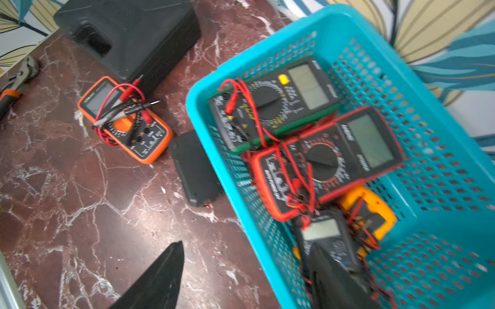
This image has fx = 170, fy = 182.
The forward distance from the fingertips along the tool axis to the red-cased multimeter located at (335,160) is 131 mm.
Measured along the approach axis, the fingertips are short of the green-edged multimeter located at (281,99) by 170 mm.
The TCP must translate sideways to align with the dark multimeter located at (324,231), by 100 mm right.
The approach depth from the fingertips to the dark multimeter located at (324,231) is about 90 mm.
The lateral offset of the yellow multimeter located at (375,211) from the gripper fingertips is 180 mm right.
